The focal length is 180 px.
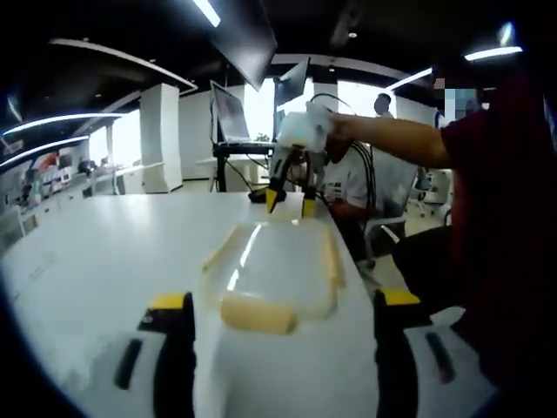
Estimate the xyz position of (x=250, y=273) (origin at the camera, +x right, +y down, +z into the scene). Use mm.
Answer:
(-39, 82, 216)

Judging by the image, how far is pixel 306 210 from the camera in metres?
0.337

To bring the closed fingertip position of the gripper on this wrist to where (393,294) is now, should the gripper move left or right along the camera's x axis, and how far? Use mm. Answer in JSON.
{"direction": "right", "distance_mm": 70}

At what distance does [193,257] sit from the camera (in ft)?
0.785

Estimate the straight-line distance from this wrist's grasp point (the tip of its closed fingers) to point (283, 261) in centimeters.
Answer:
12.0

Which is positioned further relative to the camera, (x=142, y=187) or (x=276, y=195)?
(x=142, y=187)

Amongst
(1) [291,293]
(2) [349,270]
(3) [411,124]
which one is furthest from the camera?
(3) [411,124]

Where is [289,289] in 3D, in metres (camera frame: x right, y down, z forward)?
(0.009, 0.092, 0.191)

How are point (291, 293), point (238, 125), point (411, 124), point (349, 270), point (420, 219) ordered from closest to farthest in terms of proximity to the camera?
point (291, 293) < point (349, 270) < point (411, 124) < point (238, 125) < point (420, 219)

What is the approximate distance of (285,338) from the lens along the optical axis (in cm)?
12.9

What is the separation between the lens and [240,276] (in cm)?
20.9

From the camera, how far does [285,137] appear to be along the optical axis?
0.270 metres

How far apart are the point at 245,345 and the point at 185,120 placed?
5.520m

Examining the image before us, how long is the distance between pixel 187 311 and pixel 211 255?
0.577 ft

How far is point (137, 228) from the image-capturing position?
0.308 meters

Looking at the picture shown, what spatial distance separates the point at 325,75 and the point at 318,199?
430.4 centimetres

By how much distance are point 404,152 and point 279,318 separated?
0.355 metres

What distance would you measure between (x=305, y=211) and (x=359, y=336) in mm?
244

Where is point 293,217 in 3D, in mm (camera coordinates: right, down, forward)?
(27, 20, 397)

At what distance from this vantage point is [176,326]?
2.37 inches

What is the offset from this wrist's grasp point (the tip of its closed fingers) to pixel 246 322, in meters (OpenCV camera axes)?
(-0.030, 0.057, 0.020)

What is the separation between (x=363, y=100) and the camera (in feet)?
11.208

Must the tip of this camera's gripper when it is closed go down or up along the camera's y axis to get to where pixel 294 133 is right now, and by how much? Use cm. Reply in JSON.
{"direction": "up", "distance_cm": 16.4}

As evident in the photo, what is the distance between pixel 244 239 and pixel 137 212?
0.356 m

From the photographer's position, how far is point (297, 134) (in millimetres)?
260

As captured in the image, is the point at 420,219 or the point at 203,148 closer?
the point at 420,219

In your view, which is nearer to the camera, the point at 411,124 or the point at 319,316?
the point at 319,316
